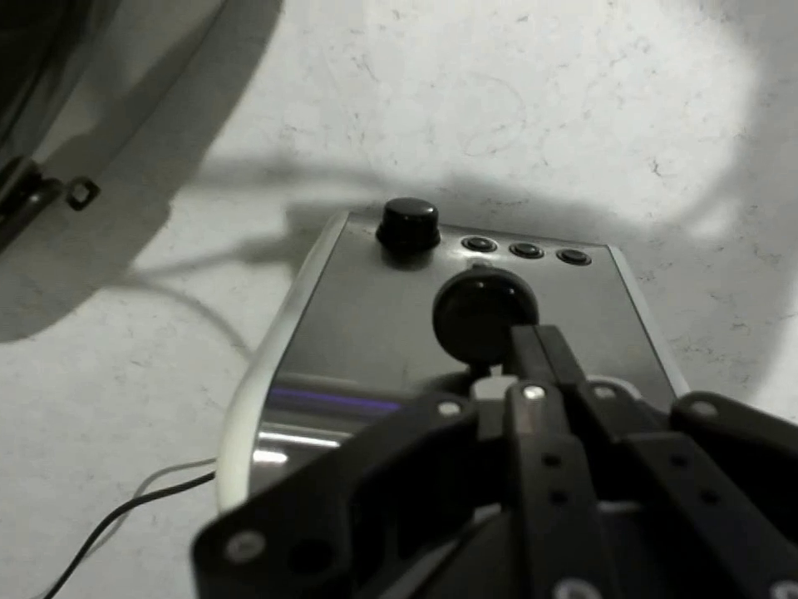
(1) Measure the width of the black cylindrical knob near (409, 225) from the image.
1) 2.7 centimetres
2) 5.7 centimetres
3) 1.3 centimetres
4) 0.6 centimetres
Solution: 1)
(2) From this vantage point, how far off is the black cylindrical knob near (409, 225)?
1) 26.7 centimetres
2) 18.2 centimetres
Solution: 1)
